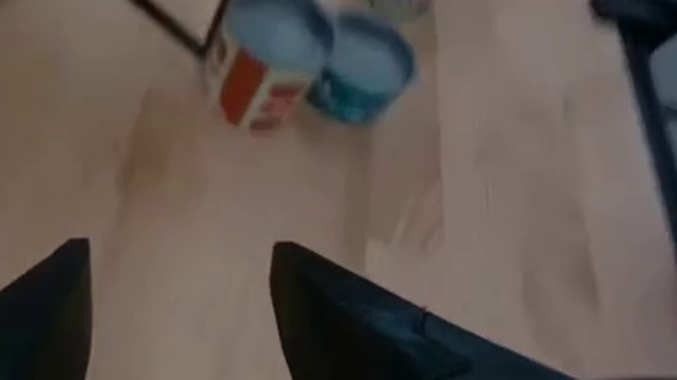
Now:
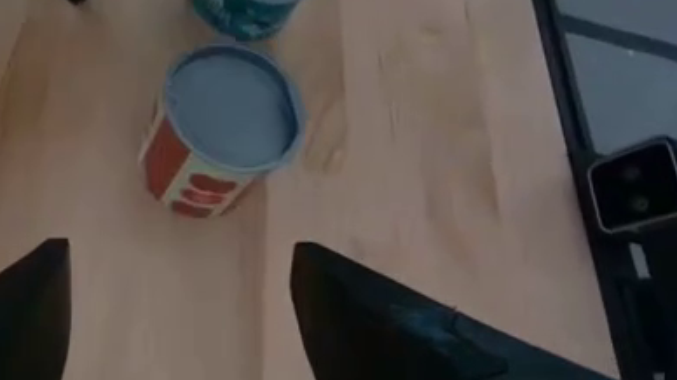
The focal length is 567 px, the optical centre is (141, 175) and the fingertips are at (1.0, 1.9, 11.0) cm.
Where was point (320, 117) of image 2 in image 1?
[418, 201]
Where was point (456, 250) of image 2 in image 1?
[554, 341]
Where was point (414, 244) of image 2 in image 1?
[511, 332]
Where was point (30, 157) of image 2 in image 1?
[149, 218]
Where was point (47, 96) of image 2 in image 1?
[167, 162]
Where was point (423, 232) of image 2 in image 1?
[520, 321]
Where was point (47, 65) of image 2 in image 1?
[169, 131]
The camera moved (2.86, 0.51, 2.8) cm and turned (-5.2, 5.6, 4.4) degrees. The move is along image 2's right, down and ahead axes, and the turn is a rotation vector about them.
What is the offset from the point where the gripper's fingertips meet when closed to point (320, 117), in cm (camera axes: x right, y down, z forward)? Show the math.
Same point in image 1: (418, 201)
Lens distortion: small
With the camera's turn undone = (418, 201) rotated by (5.2, -5.6, -4.4) degrees = (352, 131)
Shift in x = 352 - 320 = 32 px
Pixels from centre = 352 - 141 = 211 px
Depth = (focal length * move right - pixels from centre * move ahead) / shift = (567 * 2.86 - 211 * 2.8) / 32 = (1621.62 - 590.8) / 32 = 1030.82 / 32 = 32.2 cm
Right of the camera = (x - centre x) * depth / focal length = (320 - 141) * 32.2 / 567 = 10.2 cm
Down from the camera = (y - centre y) * depth / focal length = (117 - 175) * 32.2 / 567 = -3.3 cm
From the fingertips = (right, down, depth) - fingertips = (10.2, -3.3, 32.2) - (1.0, 1.9, 11.0) = (9.2, -5.2, 21.2) cm
If I closed now, would that point be between the fingertips? no
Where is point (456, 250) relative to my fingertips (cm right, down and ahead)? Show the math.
Same point in image 1: (554, 341)
Lens distortion: small, but the shift is too small to rely on once the turn is undone
Estimated depth ≈ 29.9 cm
Right of the camera ≈ 16.8 cm
Down from the camera ≈ 4.0 cm
From the fingertips = (right, down, depth) - fingertips = (16.8, 4.0, 29.9) - (1.0, 1.9, 11.0) = (15.8, 2.1, 18.9) cm
If I closed now, would that point be between the fingertips? no
